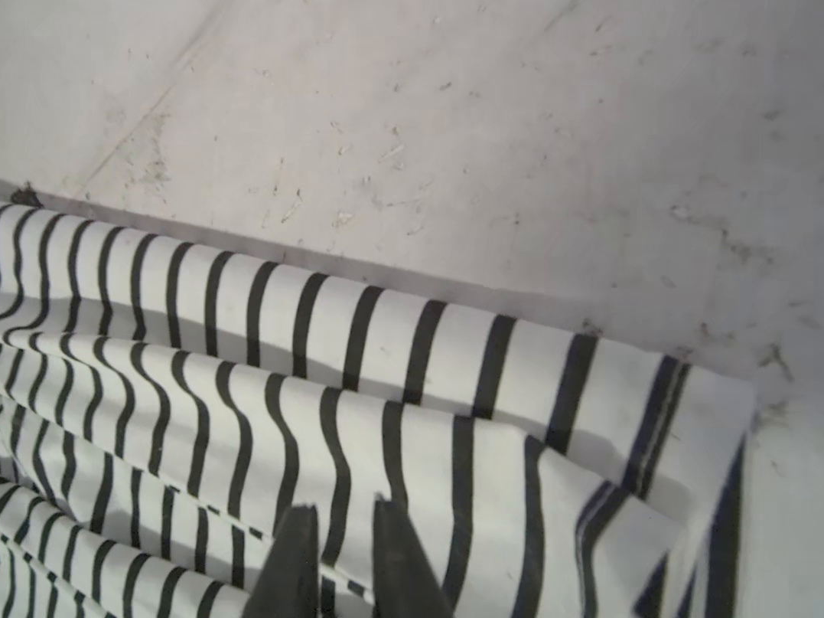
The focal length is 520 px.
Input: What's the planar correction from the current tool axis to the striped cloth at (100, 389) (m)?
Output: 0.093m left, 0.056m down
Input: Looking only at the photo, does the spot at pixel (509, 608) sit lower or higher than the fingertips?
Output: lower
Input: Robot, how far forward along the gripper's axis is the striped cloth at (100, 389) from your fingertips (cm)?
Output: 9.7cm
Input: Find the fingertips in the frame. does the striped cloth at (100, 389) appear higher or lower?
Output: higher
